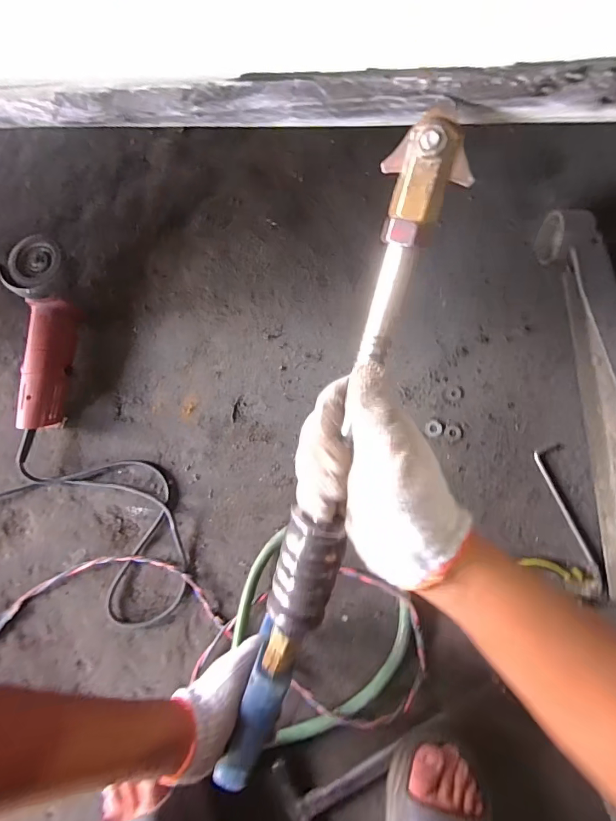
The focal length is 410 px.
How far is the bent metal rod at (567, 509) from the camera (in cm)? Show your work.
Edge pixels: (553, 444), (602, 590)
Actual size ≈ 21.8 cm
Apparent size = √((602 - 553)² + (590 - 444)²) = 154 px
Depth = focal length · actual size / apparent size = 410 · 21.8 / 154 = 58.0 cm
